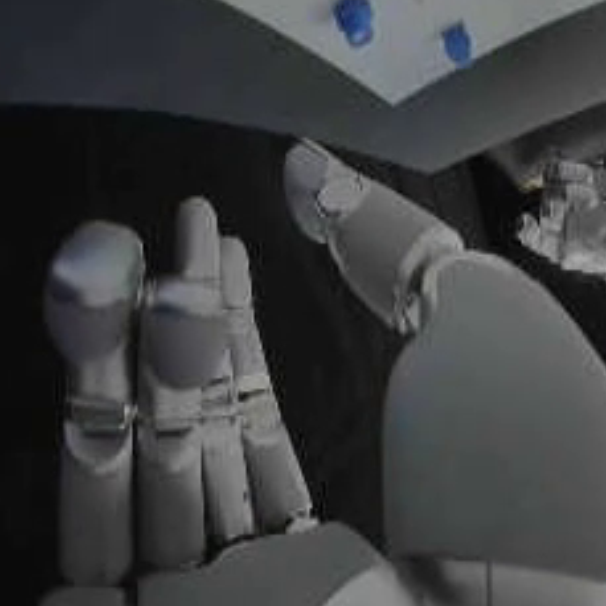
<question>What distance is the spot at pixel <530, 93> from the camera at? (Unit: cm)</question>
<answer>It's roughly 41.2 cm from the lens.</answer>
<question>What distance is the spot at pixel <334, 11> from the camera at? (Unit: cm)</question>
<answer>It's roughly 19.0 cm from the lens.</answer>
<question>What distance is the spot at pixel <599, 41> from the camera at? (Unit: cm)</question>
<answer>It's roughly 27.8 cm from the lens.</answer>
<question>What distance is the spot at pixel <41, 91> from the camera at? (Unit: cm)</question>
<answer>It's roughly 16.2 cm from the lens.</answer>
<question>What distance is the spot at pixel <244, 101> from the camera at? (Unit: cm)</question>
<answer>It's roughly 27.1 cm from the lens.</answer>
